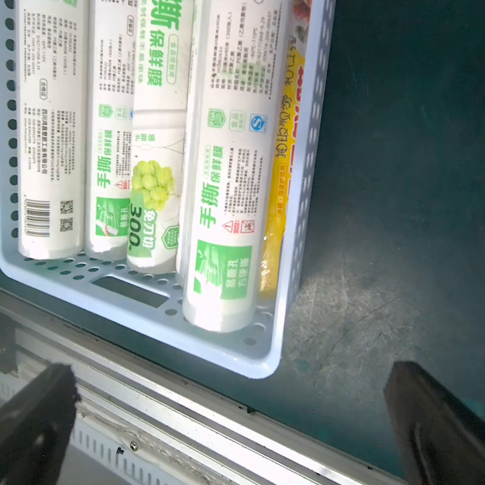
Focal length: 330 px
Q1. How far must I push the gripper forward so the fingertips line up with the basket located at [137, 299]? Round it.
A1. approximately 0.13m

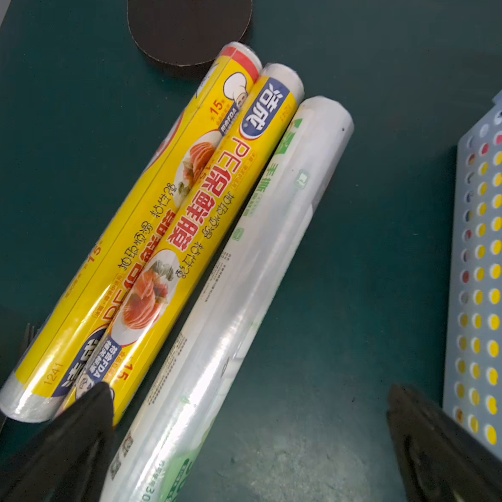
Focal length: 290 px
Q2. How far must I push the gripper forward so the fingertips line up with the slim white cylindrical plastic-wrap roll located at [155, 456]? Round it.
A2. approximately 0.04m

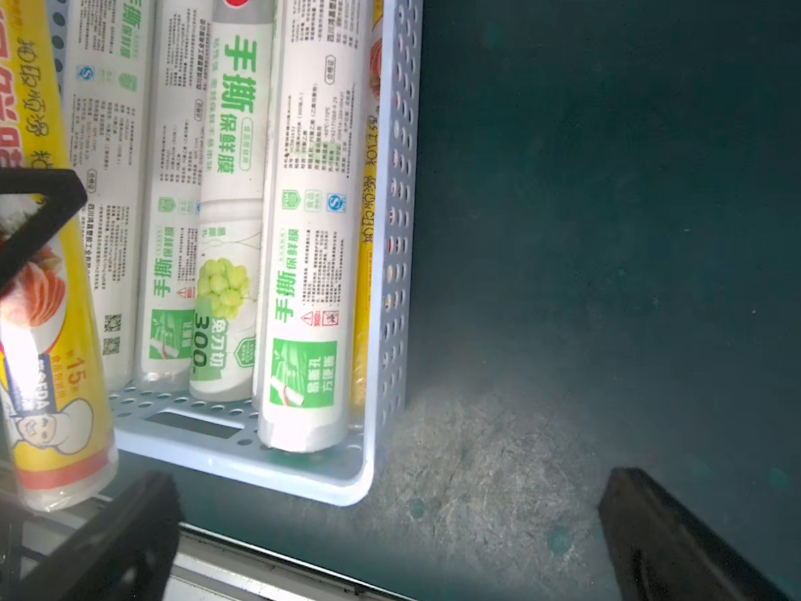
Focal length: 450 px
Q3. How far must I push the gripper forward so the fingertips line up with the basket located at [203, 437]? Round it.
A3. approximately 0.12m

